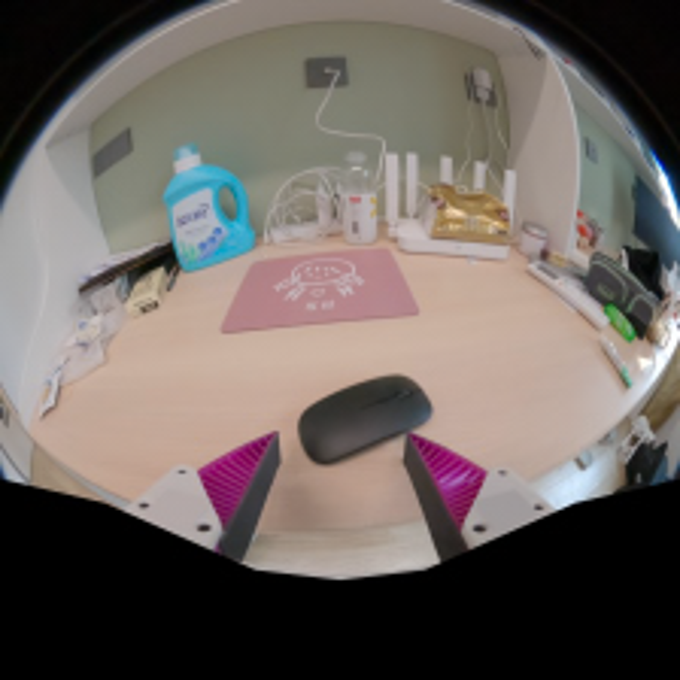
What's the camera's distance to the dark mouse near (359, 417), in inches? The camera is 8.0 in from the dark mouse near (359, 417).
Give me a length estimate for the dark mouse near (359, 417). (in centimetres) Looks like 10.5 cm.
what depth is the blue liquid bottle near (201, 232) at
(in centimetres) About 44.8 cm from the camera.
